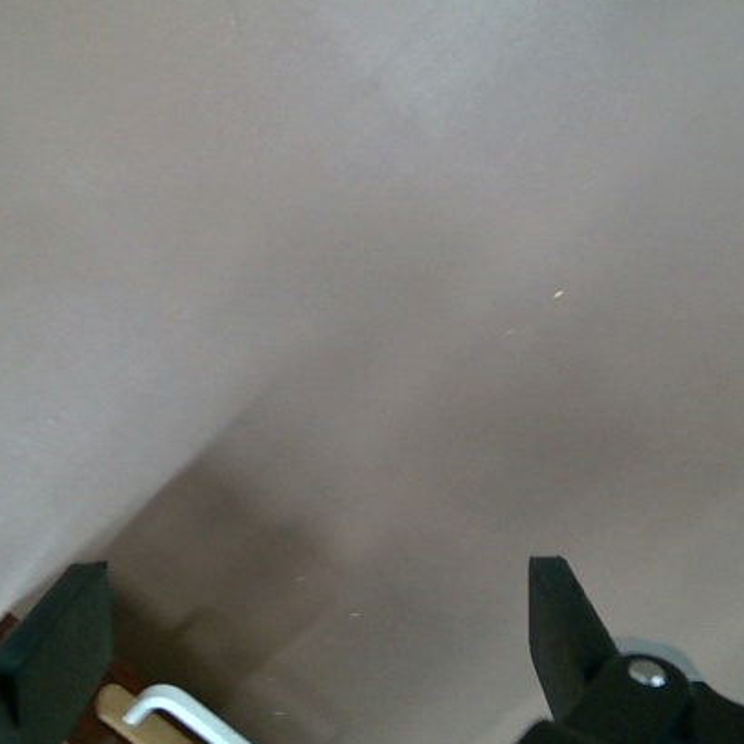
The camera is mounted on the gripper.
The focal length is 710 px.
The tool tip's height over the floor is 37.5 cm.
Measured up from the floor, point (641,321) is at 0.0 cm.
